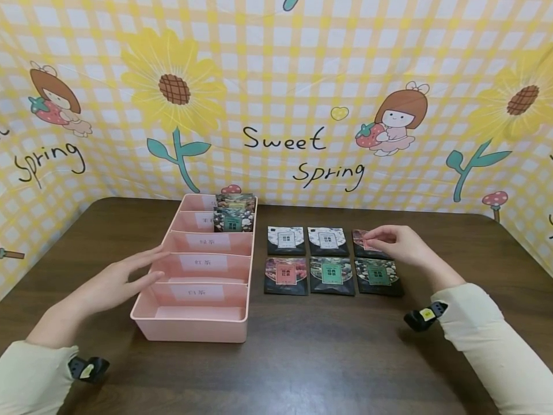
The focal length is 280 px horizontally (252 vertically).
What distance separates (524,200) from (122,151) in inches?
33.94

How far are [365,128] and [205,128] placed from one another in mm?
306

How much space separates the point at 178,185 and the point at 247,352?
42.4cm

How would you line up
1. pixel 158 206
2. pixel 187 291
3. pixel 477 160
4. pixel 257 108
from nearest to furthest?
pixel 187 291 < pixel 257 108 < pixel 477 160 < pixel 158 206

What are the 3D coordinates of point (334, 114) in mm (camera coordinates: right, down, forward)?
(104, -184, 503)

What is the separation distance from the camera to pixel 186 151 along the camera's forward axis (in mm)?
591

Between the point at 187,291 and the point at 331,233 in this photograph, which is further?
the point at 331,233

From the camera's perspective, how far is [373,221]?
69.9 cm

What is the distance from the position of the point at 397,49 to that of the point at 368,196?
0.343 meters

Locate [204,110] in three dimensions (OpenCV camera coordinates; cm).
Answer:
(-13.0, -19.5, 50.7)

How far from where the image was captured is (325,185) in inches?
25.24

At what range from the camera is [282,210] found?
2.343 feet

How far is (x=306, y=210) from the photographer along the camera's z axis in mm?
721

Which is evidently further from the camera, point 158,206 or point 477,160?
point 158,206

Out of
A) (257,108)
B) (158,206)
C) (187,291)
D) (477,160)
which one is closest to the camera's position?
(187,291)

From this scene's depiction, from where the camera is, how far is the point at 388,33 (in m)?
0.419

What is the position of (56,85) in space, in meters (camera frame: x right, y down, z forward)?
(-0.380, -0.234, 0.477)

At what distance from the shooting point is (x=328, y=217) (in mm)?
694

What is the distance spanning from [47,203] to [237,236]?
0.410m

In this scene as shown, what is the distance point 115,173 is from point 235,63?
1.333 feet

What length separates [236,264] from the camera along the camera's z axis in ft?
1.631

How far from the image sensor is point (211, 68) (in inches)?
17.53
